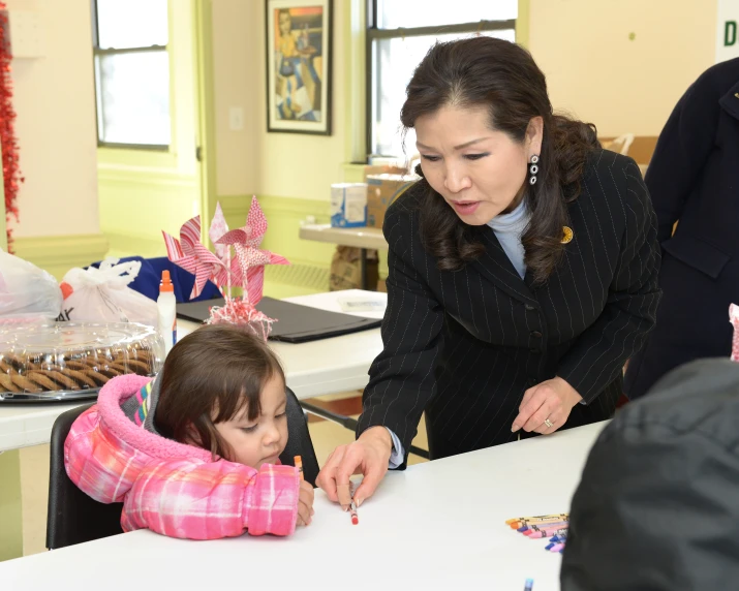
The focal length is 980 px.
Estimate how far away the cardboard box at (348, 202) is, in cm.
468.4
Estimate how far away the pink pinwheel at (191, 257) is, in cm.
207.8
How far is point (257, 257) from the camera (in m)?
2.10
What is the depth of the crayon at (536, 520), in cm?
132.1
